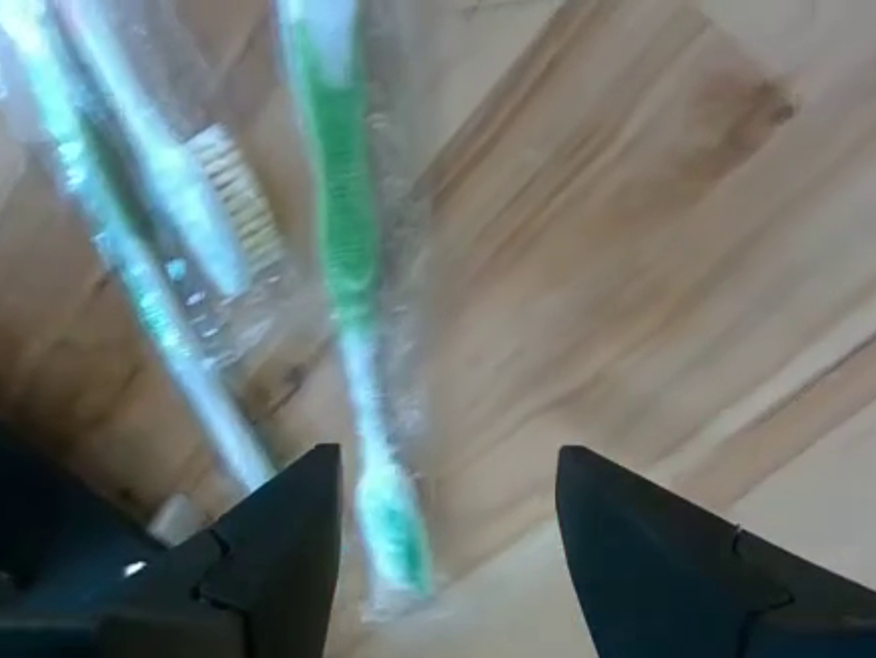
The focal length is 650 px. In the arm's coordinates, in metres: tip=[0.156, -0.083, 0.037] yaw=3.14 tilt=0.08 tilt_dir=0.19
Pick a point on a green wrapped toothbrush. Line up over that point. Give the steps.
Green wrapped toothbrush: pixel (363, 382)
Spot straight below the gripper: (443, 375)
Error right in the picture ≈ -0.019 m
Error up in the picture ≈ -0.001 m
Picture right, in the arm's axes = (cos(yaw), sin(yaw)) = (cos(3.14), sin(3.14)) = (-1.000, 0.002)
Picture up, in the arm's axes = (-sin(yaw), cos(yaw)) = (-0.002, -1.000)
Move = error right · picture right + error up · picture up = -0.019 · (-1.000, 0.002) + (-0.001) · (-0.002, -1.000) = (0.019, 0.001) m
New position = tip + move = (0.156, -0.083) + (0.019, 0.001) = (0.175, -0.082) m
Length of the move = √(0.019² + 0.001²) = 0.019 m
Lined up already (within 0.02 m)? 0.019 < 0.02, so yes
